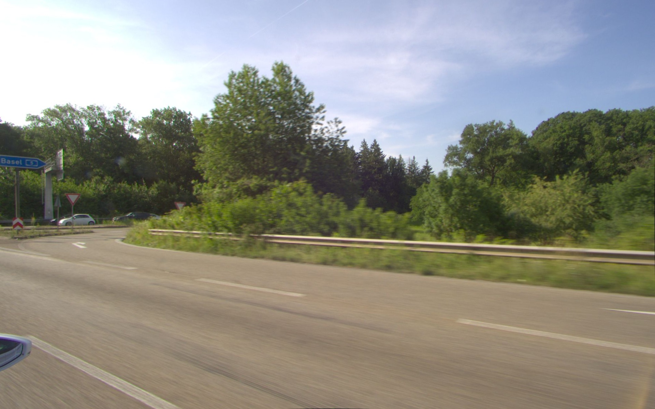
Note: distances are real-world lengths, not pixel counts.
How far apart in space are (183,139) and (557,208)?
6946 cm

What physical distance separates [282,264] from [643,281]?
8.70 metres

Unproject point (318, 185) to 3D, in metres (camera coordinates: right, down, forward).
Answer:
(-0.58, -1.53, 20.85)

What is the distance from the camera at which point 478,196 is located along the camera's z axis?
33.3 metres

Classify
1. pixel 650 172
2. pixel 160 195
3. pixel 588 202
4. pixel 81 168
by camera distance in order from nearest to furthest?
pixel 650 172 < pixel 588 202 < pixel 160 195 < pixel 81 168

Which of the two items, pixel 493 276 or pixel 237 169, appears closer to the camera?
pixel 493 276

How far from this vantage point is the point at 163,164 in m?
74.3

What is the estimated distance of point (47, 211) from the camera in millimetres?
45460

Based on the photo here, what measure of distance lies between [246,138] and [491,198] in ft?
88.4

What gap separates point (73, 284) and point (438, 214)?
3264 cm

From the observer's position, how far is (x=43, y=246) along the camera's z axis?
1588 centimetres

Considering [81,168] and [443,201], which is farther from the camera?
[81,168]

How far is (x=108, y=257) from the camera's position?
39.4 ft

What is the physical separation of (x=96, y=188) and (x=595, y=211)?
7429cm

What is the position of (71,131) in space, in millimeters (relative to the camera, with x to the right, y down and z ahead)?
(-52633, -15673, 68633)

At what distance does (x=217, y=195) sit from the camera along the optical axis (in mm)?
18932

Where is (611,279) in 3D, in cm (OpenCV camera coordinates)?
(589, 137, 696)

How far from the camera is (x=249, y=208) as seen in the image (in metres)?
13.7

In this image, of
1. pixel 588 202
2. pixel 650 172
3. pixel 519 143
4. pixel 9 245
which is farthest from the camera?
pixel 519 143

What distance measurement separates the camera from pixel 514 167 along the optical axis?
259ft

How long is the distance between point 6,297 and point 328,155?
18.1 m

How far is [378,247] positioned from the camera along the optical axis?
34.3 ft
